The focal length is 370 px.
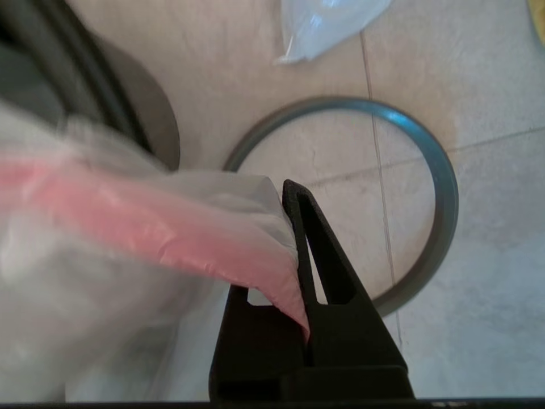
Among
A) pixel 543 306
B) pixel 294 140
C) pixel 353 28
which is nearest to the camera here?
pixel 353 28

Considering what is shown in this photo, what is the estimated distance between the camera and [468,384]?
491 millimetres

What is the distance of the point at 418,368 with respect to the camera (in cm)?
47.4

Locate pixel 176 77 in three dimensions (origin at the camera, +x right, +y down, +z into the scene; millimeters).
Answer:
(-89, -118, 332)

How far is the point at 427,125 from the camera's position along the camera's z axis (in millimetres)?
376

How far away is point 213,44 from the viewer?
0.327 m

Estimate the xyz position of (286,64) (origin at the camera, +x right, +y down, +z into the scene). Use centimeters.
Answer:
(1.2, -13.1, 34.1)

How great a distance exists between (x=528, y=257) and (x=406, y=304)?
153 millimetres

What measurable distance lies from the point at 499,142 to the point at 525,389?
35.7cm

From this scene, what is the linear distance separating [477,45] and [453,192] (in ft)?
0.476

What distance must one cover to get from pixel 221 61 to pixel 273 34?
5.3 cm

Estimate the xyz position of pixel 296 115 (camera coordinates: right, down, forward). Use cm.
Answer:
(2.2, -8.6, 35.3)

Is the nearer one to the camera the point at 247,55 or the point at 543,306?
the point at 247,55

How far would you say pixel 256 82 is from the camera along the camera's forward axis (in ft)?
1.122

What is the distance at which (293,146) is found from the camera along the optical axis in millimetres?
365

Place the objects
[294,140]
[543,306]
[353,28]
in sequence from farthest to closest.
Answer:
[543,306] > [294,140] > [353,28]

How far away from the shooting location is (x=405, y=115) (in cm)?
36.2

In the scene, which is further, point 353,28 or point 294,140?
point 294,140

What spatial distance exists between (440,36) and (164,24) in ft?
0.844

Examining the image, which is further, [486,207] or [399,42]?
[486,207]

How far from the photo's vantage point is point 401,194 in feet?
1.300

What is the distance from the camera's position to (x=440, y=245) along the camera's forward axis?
0.418 metres

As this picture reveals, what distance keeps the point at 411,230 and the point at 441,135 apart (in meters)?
0.106
